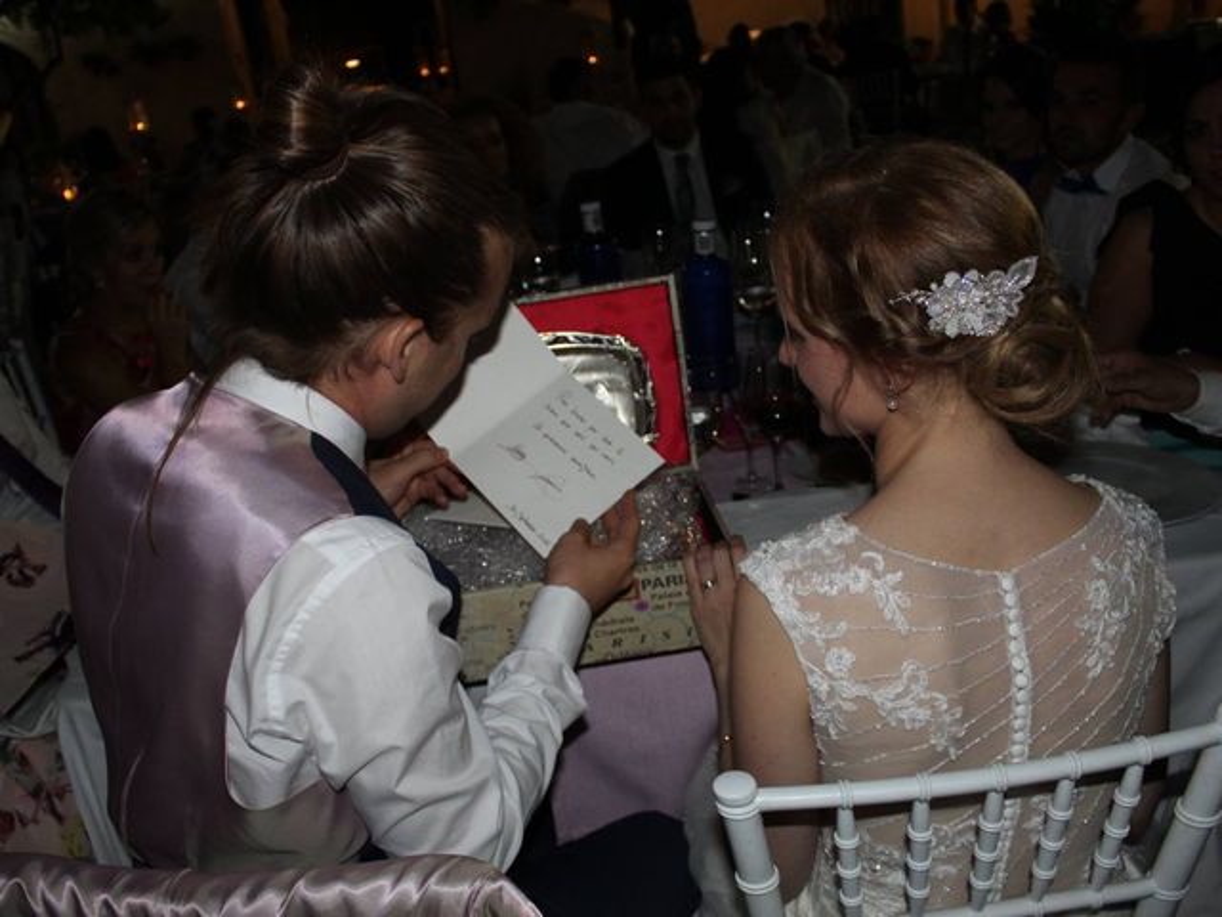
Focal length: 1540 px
Measured along its longest side, the blue glass bottle at column 709, row 314 is about 0.9 feet.
The estimate for the length of the wine glass at column 749, row 419 is 0.7 feet.
Between the silver plate and the blue glass bottle at column 709, row 314, the object deeper in the scene is the blue glass bottle.
The range from the camera to the wine glass at column 749, row 419 is 7.1 feet.
